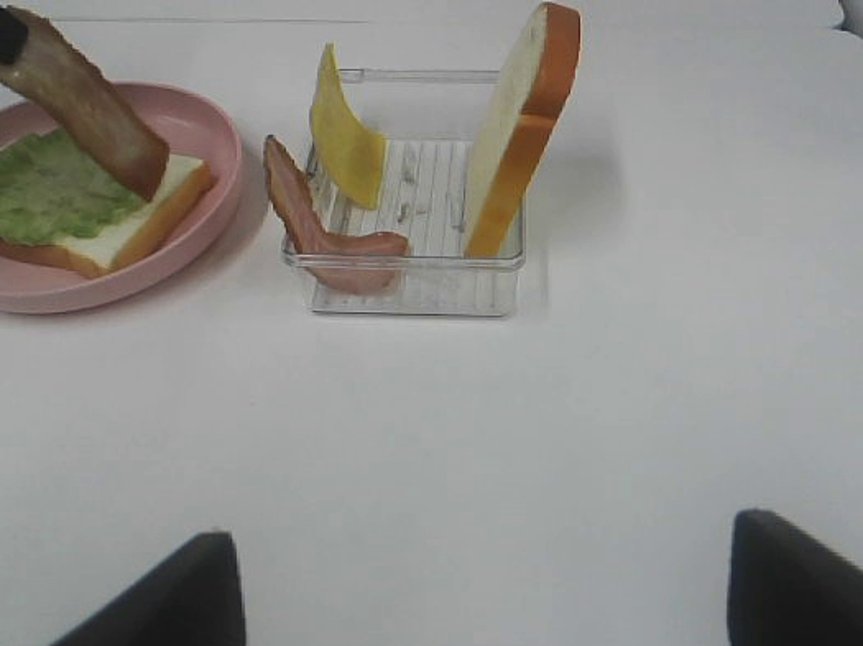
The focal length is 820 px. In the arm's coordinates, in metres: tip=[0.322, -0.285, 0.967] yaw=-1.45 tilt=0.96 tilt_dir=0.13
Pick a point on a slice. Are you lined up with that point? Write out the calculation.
Slice: at (536, 74)
Spot straight below the gripper: below the image
Gap right in the image ≈ 0.037 m
Gap up in the image ≈ 0.317 m
Image right, in the arm's axes = (cos(yaw), sin(yaw)) = (cos(-1.45), sin(-1.45)) = (0.121, -0.993)
Image up, in the arm's axes = (-sin(yaw), cos(yaw)) = (0.993, 0.121)
Move = gap right * image right + gap up * image up = 0.037 * (0.121, -0.993) + 0.317 * (0.993, 0.121) = (0.319, 0.002) m
New position = tip + move = (0.322, -0.285) + (0.319, 0.002) = (0.641, -0.283) m
Length of the move = sqrt(0.319^2 + 0.002^2) = 0.319 m
Lined up (within 0.02 m)? 0.319 >= 0.02, so no
